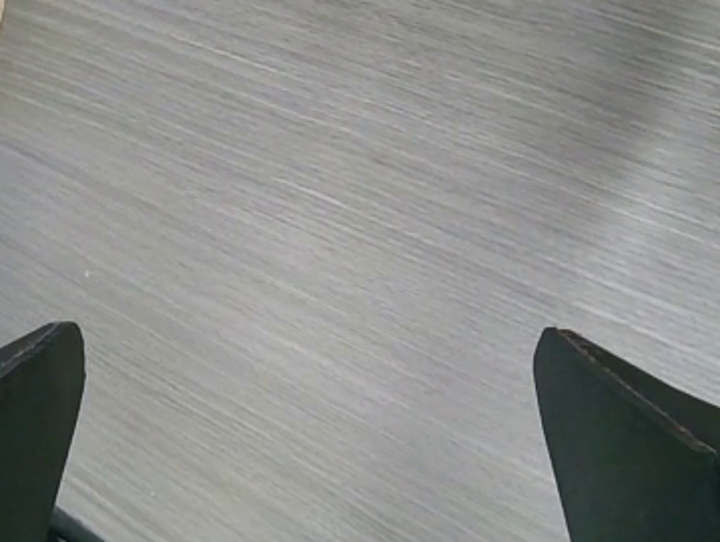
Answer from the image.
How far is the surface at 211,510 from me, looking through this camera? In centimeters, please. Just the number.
47.0
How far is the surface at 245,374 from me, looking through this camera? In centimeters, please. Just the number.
43.8
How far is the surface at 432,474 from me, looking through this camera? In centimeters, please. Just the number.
40.1
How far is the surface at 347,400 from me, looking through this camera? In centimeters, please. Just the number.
41.3
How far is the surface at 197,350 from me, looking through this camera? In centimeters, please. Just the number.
44.9
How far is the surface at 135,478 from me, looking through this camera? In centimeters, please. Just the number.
49.3
